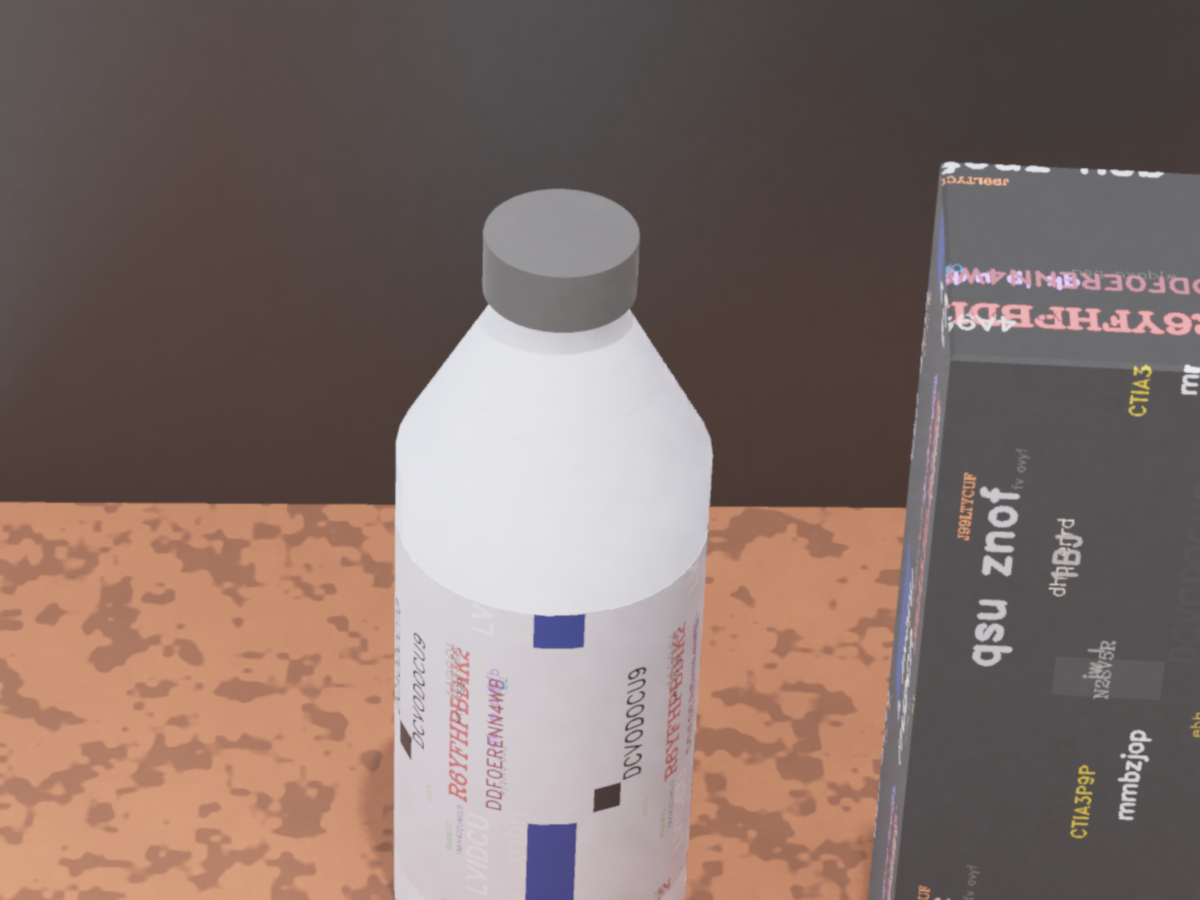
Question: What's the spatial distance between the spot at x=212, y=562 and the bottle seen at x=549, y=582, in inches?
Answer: approx. 7.7 inches

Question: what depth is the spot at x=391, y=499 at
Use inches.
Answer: approx. 39.8 inches

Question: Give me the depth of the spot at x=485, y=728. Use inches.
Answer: approx. 33.1 inches

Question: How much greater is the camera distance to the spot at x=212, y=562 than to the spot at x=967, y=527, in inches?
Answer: approx. 10.0 inches

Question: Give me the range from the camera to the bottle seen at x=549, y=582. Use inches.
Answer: approx. 32.1 inches

